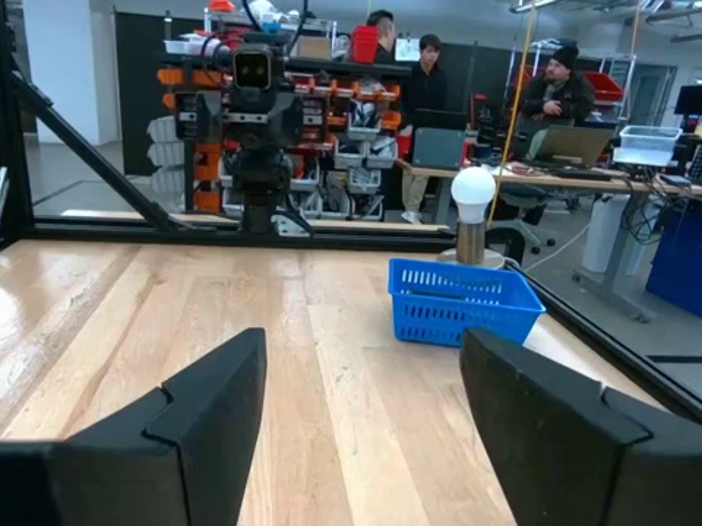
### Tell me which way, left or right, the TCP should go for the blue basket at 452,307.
Right.

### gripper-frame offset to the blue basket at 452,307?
Right by 12.6 cm; down by 14.7 cm; forward by 33.0 cm.

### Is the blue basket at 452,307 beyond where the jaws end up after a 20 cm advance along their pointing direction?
Yes.

